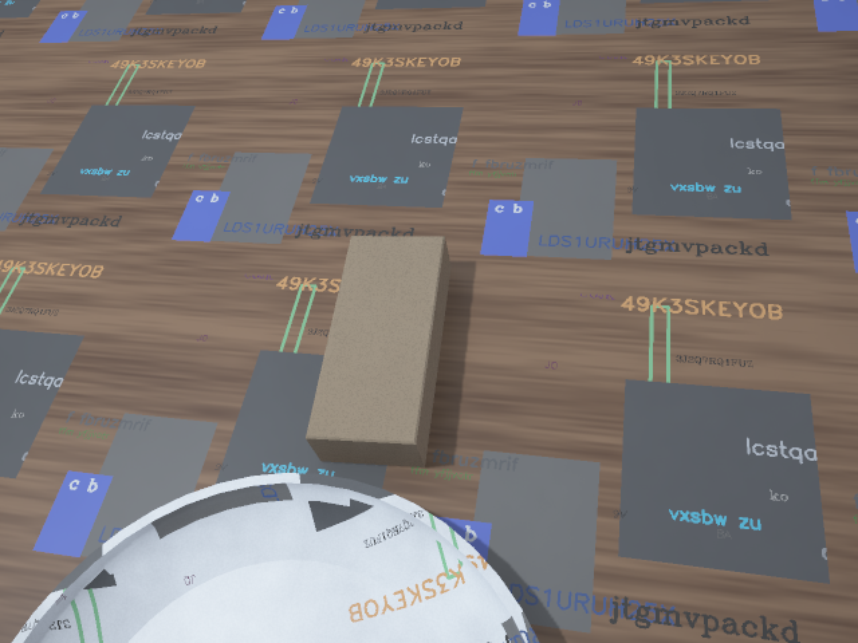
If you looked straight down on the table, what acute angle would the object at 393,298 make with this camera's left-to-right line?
83°

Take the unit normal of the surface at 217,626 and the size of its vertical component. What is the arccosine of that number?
0°

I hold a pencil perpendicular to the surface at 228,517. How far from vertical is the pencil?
37°

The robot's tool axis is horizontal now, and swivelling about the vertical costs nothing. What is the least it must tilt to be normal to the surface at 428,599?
67°

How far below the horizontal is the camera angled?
56°

